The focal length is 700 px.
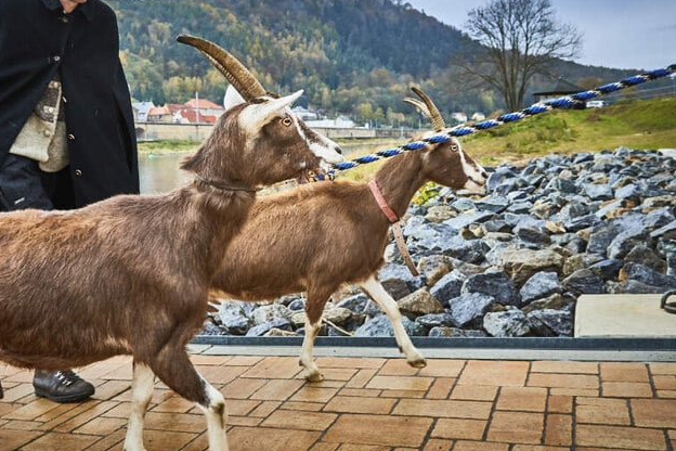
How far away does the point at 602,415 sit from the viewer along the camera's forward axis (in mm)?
3300

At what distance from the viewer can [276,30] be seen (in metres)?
21.3

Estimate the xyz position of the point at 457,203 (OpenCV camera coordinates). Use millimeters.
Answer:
(1906, -367, 11525)

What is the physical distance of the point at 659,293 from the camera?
18.0ft

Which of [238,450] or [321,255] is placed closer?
[238,450]

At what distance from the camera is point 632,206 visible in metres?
8.69

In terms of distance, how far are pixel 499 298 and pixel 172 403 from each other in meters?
2.82

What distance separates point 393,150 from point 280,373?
152 cm

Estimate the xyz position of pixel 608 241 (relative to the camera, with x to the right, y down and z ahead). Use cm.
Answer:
(261, 14, 713)

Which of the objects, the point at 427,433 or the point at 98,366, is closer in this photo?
the point at 427,433

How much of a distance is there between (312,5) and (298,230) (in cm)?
2865

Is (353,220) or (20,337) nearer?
(20,337)

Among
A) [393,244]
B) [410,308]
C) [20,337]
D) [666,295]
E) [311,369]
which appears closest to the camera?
[20,337]

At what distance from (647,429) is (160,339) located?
2.05 m

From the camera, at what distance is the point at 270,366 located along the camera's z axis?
4.39 m

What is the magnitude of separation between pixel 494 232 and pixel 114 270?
6307 millimetres

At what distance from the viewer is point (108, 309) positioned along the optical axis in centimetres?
274

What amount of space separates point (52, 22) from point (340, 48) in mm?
18557

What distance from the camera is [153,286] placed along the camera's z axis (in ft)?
8.93

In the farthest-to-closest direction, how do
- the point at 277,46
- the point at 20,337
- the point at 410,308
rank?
the point at 277,46, the point at 410,308, the point at 20,337

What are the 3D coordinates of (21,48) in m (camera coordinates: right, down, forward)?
(-1.70, -0.95, 3.62)

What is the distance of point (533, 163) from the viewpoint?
15.3 m

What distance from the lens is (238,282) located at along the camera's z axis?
4167mm
